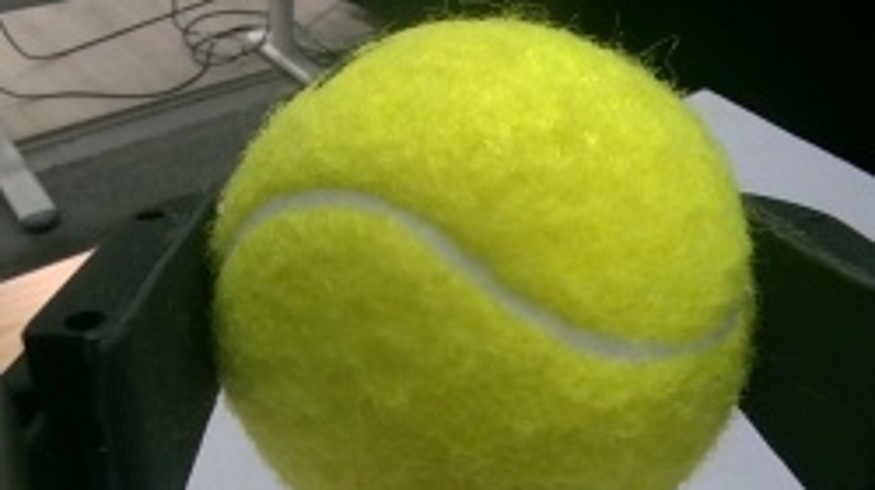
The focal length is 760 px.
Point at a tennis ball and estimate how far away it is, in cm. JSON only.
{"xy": [481, 302], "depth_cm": 8.0}
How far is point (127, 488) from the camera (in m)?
0.08
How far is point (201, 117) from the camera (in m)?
1.88
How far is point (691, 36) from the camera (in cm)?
135.9
